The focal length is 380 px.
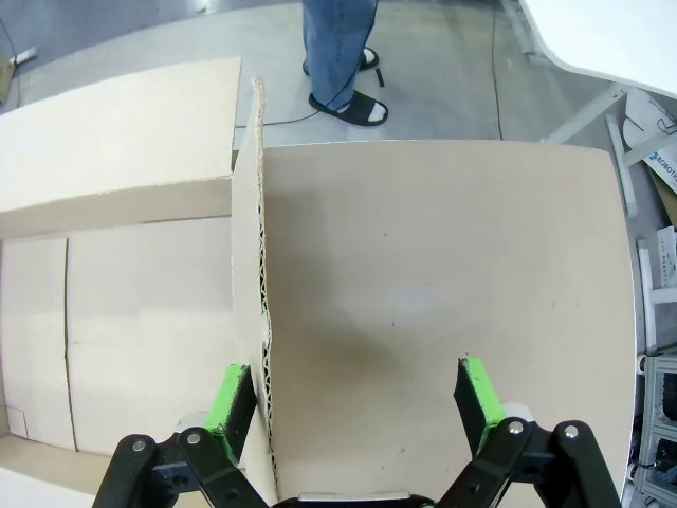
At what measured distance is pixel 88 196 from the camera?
0.857 ft

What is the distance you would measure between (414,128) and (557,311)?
3.422ft

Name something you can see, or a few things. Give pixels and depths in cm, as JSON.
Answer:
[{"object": "table", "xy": [444, 275], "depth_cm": 35.4}]

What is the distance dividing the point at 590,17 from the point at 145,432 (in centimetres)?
80.6

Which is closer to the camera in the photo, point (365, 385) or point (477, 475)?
point (477, 475)

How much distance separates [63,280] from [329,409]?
1.016ft

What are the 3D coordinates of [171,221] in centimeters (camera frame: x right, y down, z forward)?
(-16.5, -3.8, 35.4)

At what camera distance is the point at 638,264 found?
3.708ft

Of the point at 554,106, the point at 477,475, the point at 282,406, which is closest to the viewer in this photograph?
the point at 477,475

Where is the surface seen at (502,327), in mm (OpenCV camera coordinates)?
(159, 65, 347)

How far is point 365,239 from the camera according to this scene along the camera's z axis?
1.171 ft

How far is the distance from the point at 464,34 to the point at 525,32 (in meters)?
0.316

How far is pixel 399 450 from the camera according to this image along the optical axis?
32.9 centimetres

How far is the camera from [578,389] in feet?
1.112

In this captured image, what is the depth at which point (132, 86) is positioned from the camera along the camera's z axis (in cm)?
28.8

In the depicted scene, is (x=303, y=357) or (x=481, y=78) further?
(x=481, y=78)

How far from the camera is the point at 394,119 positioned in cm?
126.5

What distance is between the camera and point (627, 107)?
3.813 ft
